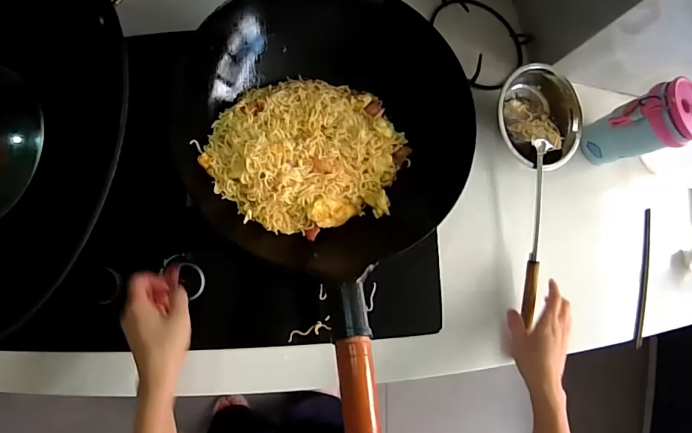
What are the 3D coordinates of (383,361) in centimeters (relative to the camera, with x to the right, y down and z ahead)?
(5.1, 18.5, 56.9)

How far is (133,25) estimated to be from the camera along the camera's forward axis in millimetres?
379

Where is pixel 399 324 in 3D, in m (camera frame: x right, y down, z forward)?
(0.070, 0.138, 0.578)

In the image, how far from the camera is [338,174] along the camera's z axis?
1.589 ft

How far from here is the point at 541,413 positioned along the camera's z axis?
1.507 ft

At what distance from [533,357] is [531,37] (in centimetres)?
47.8

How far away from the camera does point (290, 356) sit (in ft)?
1.793

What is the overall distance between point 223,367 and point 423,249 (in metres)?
0.296

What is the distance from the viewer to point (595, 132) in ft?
2.060

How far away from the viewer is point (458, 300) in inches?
23.64

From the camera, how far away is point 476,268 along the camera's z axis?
2.011ft

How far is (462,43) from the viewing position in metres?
0.652

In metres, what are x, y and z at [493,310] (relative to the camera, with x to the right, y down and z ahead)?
(0.205, 0.125, 0.602)

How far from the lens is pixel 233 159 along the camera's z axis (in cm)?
44.4
